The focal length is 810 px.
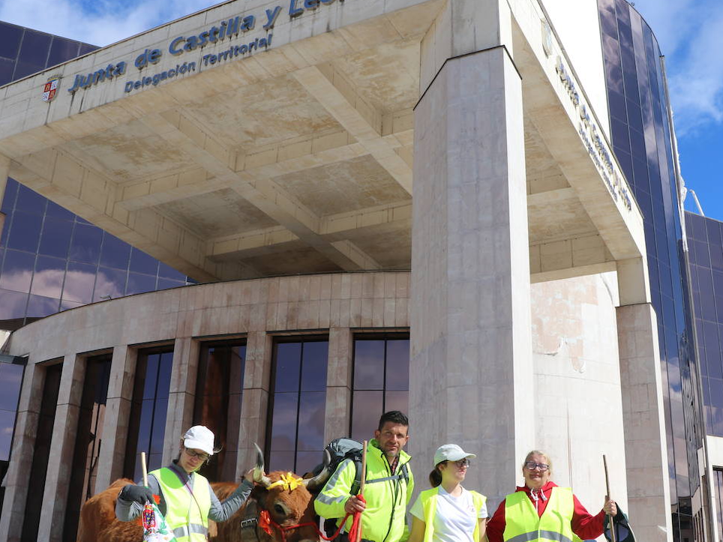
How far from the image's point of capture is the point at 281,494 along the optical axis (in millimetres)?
5781

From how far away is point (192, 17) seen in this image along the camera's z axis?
18793mm

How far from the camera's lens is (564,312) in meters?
24.4

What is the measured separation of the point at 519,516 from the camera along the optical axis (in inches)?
234

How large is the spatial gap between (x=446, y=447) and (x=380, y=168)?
63.0 ft

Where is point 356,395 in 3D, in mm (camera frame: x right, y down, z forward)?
(-134, 3520, 22824)

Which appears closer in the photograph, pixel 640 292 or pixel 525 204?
pixel 525 204

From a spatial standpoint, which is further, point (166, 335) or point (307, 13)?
point (166, 335)

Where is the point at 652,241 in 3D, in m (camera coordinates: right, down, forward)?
(13.03, -1.35, 36.04)

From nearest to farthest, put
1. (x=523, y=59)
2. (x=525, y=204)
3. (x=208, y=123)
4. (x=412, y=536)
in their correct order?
1. (x=412, y=536)
2. (x=525, y=204)
3. (x=523, y=59)
4. (x=208, y=123)

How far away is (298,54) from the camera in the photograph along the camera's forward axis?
1704cm

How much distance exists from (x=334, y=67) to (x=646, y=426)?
13.8m

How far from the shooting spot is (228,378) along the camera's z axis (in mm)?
24163

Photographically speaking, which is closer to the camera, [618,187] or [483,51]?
[483,51]

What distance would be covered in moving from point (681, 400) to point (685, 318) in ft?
14.9

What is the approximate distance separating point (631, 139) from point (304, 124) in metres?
21.1

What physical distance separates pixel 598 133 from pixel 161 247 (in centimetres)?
1497

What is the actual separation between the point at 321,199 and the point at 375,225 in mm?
2027

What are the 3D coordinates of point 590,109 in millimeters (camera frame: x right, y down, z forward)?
(6007, -4243, 21181)

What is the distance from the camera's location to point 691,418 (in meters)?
36.6

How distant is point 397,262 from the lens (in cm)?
3007

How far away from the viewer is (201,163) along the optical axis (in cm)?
2366

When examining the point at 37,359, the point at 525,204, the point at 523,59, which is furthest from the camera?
the point at 37,359
